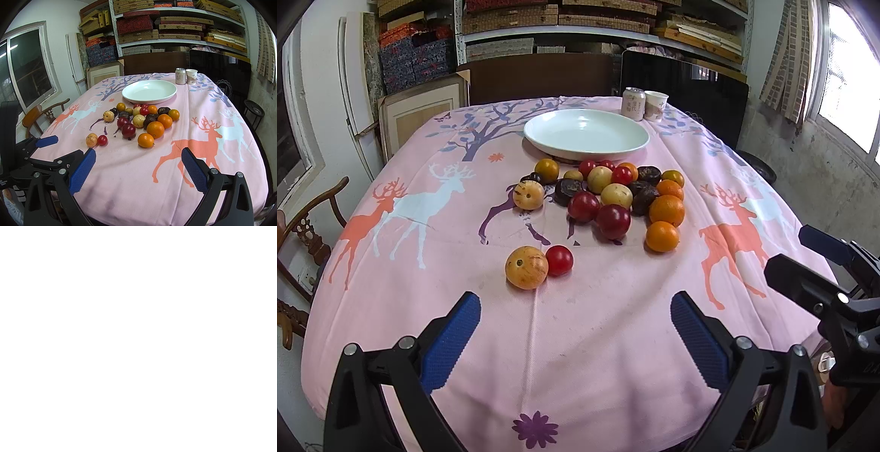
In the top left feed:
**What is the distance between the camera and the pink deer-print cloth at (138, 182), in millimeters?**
Approx. 192 millimeters.

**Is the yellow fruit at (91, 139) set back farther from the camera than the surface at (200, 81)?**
No.

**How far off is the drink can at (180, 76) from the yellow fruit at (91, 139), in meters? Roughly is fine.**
Approx. 0.55 meters.

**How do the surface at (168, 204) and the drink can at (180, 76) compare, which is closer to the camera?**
The surface at (168, 204).

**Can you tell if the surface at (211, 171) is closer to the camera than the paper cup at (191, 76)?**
Yes.

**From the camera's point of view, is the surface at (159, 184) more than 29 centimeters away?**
No.

